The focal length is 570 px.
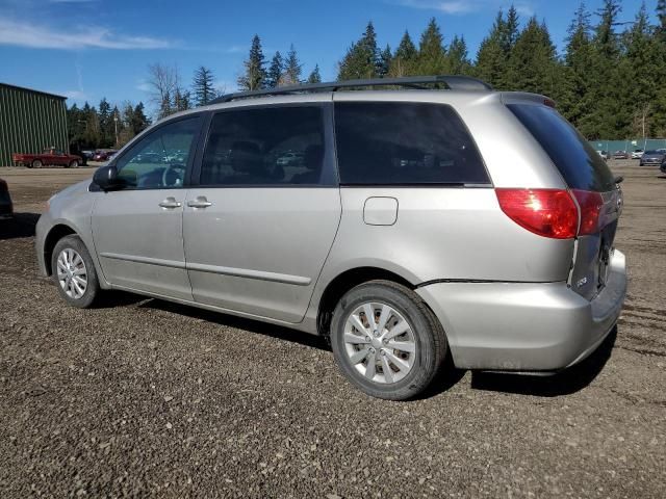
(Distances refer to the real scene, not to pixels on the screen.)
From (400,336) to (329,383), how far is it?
643 millimetres

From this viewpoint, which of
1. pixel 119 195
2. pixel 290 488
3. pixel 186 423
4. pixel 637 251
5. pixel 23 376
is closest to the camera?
pixel 290 488

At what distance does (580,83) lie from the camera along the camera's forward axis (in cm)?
7838

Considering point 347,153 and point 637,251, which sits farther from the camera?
point 637,251

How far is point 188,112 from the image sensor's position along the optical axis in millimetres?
4500

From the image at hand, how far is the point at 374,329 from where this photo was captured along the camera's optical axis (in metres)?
3.40

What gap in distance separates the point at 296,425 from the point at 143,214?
7.52 feet

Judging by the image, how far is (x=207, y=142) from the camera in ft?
14.0

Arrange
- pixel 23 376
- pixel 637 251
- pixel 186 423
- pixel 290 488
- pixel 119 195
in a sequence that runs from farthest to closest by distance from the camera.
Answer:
1. pixel 637 251
2. pixel 119 195
3. pixel 23 376
4. pixel 186 423
5. pixel 290 488

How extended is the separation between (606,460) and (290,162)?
248 cm

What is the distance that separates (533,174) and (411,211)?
66cm

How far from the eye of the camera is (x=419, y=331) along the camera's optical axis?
10.5ft

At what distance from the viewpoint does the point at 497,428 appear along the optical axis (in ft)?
10.1

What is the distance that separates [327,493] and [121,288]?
123 inches

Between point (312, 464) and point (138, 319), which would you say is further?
point (138, 319)

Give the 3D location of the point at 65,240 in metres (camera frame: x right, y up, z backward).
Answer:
(-2.47, 0.08, -5.25)

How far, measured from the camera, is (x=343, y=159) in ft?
11.6

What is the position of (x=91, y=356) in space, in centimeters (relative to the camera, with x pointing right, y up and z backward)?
(-173, -76, -407)

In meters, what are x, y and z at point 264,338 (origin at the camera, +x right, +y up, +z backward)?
(-0.54, -0.70, -4.49)

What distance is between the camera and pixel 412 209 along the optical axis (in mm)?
3148

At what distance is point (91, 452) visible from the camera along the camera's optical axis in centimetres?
279

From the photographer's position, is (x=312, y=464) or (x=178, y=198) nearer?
(x=312, y=464)

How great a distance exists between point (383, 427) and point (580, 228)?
4.84 ft
